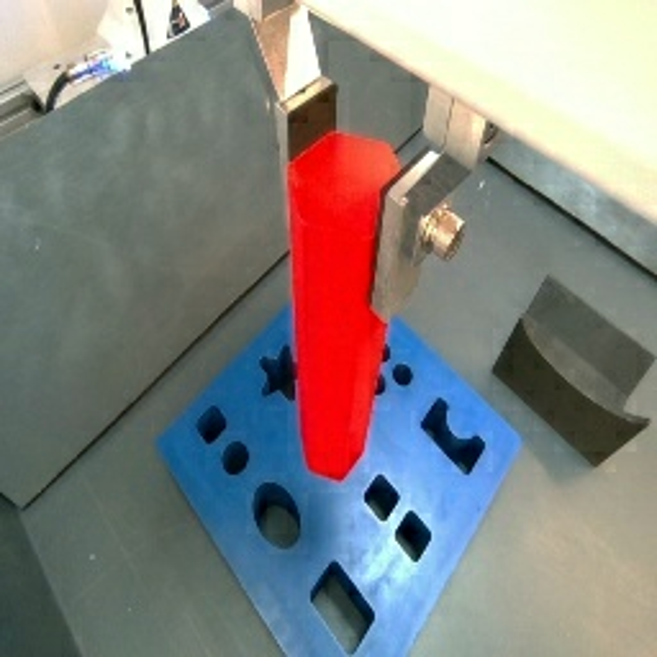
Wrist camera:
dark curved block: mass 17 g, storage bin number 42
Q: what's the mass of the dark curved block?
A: 17 g
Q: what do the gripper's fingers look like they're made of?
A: metal
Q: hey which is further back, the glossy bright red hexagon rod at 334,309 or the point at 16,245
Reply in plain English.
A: In this photo, of the glossy bright red hexagon rod at 334,309 and the point at 16,245, the more distant one is the point at 16,245.
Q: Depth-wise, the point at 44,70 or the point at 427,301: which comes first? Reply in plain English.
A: Measured from the camera, the closer of the point at 44,70 and the point at 427,301 is the point at 427,301.
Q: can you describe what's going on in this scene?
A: a gripper is holding a red six-sided rod upright above a blue board with differently shaped cutouts. a dark block with a curved scoop sits off to the right on a grey surface, and grey panels stand around the edges.
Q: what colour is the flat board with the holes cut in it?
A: it's blue.
